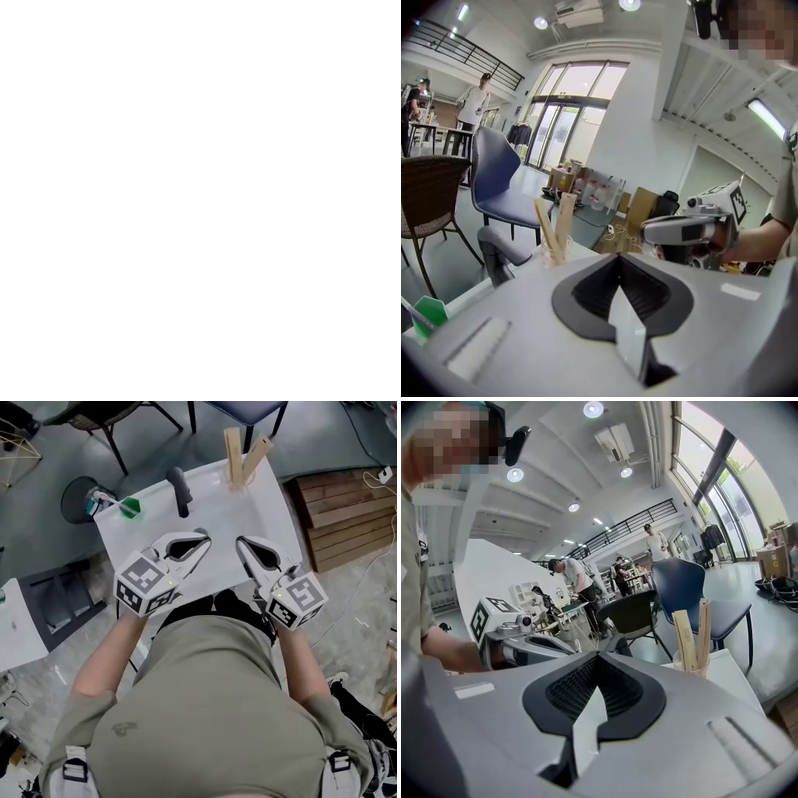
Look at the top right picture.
How much distance lies between the cup @ [553, 250] and the surface at [577, 191], point to point in centimeters? No need to be exact. Spell it out. -> Two hundred twenty-four centimetres.
Which is the more distant of the cup @ [553, 250] and the surface at [646, 124]? -> The surface at [646, 124].
How far away from the viewer does the surface at [601, 101] sit in centimeters? No need to be exact. Spell it out. -> Two hundred seventy-six centimetres.
What's the range from the camera to the surface at [665, 183] in centimeters? No need to be exact. Spell it out. -> Two hundred forty centimetres.
the depth at the surface at [598, 187] in centimeters? No need to be exact. Spell it out. -> Two hundred thirty-five centimetres.
What is the true 3D distance from the surface at [646, 124] to the surface at [570, 178] in centimeters? No need to be exact. Spell it out. -> Two hundred fifteen centimetres.
